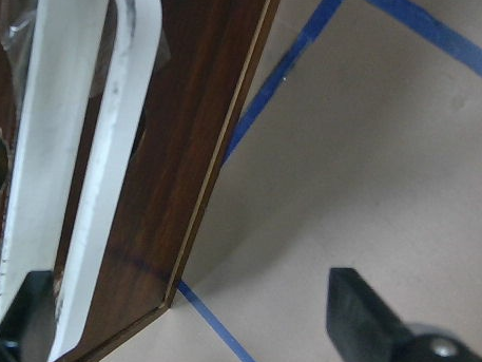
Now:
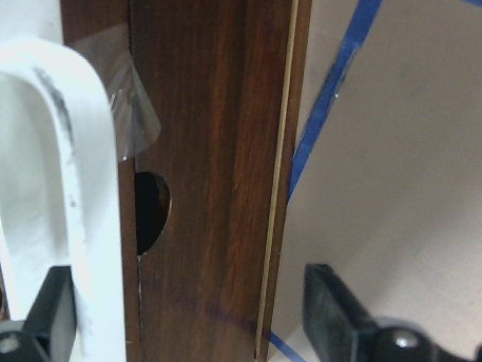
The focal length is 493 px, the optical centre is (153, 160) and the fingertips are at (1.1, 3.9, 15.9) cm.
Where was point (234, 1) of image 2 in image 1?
out of view
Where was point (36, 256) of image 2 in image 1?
[47, 142]
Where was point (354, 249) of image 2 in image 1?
[270, 210]
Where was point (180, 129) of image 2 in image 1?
[168, 71]
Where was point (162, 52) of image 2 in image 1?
out of view
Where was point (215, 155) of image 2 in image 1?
[184, 104]
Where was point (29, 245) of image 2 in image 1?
[45, 130]
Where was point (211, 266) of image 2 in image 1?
[155, 203]
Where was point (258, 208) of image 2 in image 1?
[201, 163]
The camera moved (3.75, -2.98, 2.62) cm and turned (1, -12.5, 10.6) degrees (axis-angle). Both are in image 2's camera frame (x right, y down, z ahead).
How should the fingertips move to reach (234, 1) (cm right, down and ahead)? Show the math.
Match in image 1: out of view, so can't triangulate
Depth by eye ~ 19.4 cm
Right of the camera = (x - centre x) * depth / focal length = (234 - 153) * 19.4 / 493 = 3.2 cm
Down from the camera = (y - centre y) * depth / focal length = (1 - 160) * 19.4 / 493 = -6.3 cm
Offset = (right, down, depth) - fingertips = (3.2, -6.3, 19.4) - (1.1, 3.9, 15.9) = (2.1, -10.2, 3.5) cm
If I closed now, would that point be between the fingertips? no
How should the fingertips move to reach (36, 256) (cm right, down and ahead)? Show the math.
Match in image 1: (47, 142)
Lens distortion: small
Without the rotation = (47, 142) rotated by (-1, 12.5, -10.6) degrees = (155, 160)
Parallax in x = 155 - 36 = 119 px
Pixels from centre = 155 - 153 = 2 px
Depth = (focal length * move right - pixels from centre * move ahead) / parallax = (493 * 3.75 - 2 * 2.62) / 119 = (1848.75 - 5.24) / 119 = 1843.51 / 119 = 15.5 cm
Right of the camera = (x - centre x) * depth / focal length = (36 - 153) * 15.5 / 493 = -3.7 cm
Down from the camera = (y - centre y) * depth / focal length = (256 - 160) * 15.5 / 493 = 3.0 cm
Offset = (right, down, depth) - fingertips = (-3.7, 3.0, 15.5) - (1.1, 3.9, 15.9) = (-4.8, -0.9, -0.4) cm
If I closed now, would that point be between the fingertips? maybe
